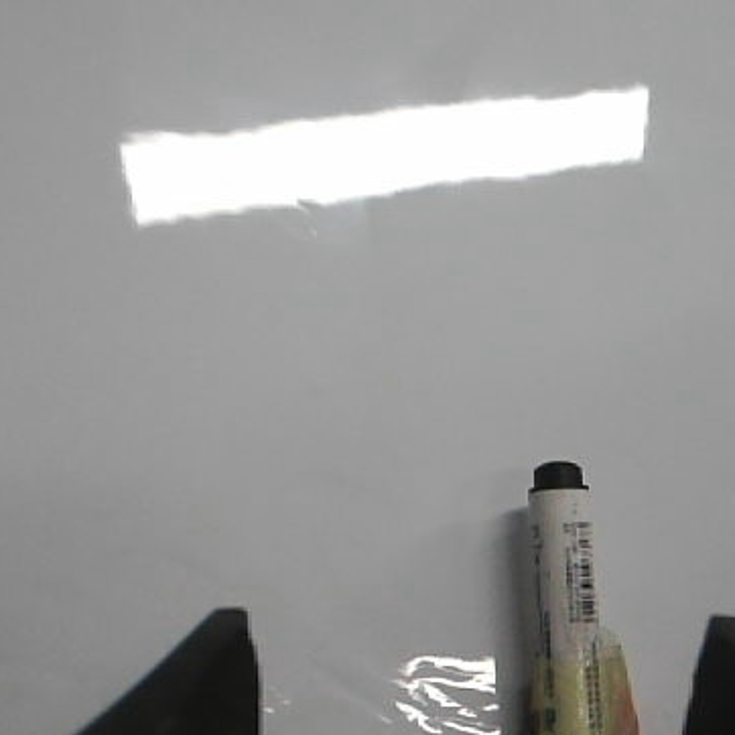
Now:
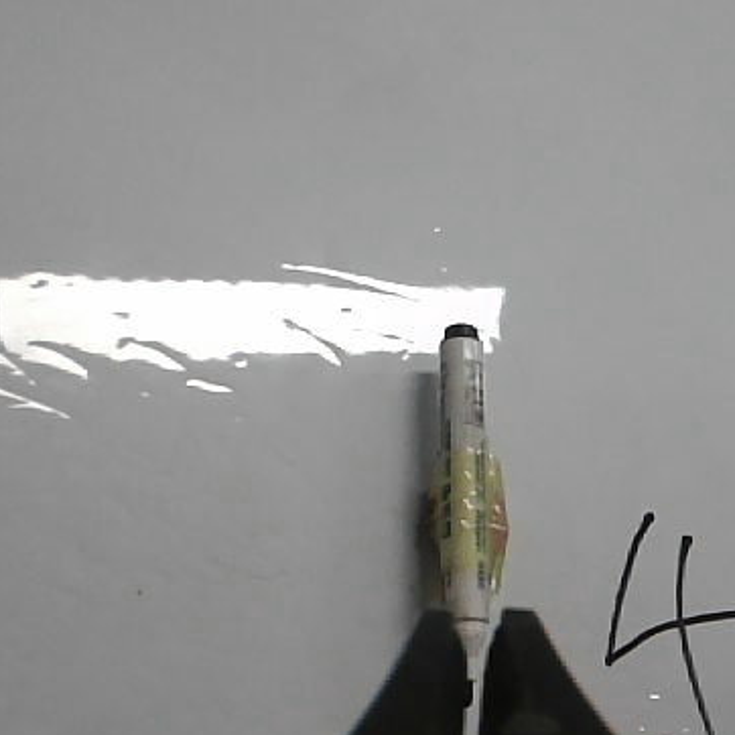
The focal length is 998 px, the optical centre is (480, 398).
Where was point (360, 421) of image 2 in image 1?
[434, 608]
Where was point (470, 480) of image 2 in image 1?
[580, 705]
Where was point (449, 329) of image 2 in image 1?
[541, 472]
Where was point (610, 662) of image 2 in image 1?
out of view
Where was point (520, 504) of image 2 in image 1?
[654, 678]
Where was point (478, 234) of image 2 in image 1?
[569, 299]
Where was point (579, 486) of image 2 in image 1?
hidden
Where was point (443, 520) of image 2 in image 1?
out of view
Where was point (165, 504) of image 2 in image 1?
out of view
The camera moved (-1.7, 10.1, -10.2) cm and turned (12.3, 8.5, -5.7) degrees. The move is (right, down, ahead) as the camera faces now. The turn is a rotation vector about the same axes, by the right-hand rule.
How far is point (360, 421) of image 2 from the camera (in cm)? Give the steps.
Match in image 1: (434, 608)
Lens distortion: small
Corrected for the turn = (434, 608) rotated by (-12.3, -8.5, 5.7) degrees = (240, 839)
Disparity in y = 839 − 421 = 418 px
Pixels from centre = 839 − 398 = 441 px
Depth = (focal length × move down − pixels from centre × move ahead) ÷ disparity = (998 × 10.1 − 441 × (-10.2)) ÷ 418 = (10079.8 − (-4498.2)) ÷ 418 = 14578 ÷ 418 = 34.9 cm
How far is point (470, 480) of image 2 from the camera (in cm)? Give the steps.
Match in image 1: (580, 705)
Lens distortion: small
Corrected for the turn = (580, 705) rotated by (-12.3, -8.5, 5.7) degrees = (388, 961)
Disparity in y = 961 − 480 = 481 px
Pixels from centre = 961 − 398 = 563 px
Depth = (focal length × move down − pixels from centre × move ahead) ÷ disparity = (998 × 10.1 − 563 × (-10.2)) ÷ 481 = (10079.8 − (-5742.6)) ÷ 481 = 15822.4 ÷ 481 = 32.9 cm
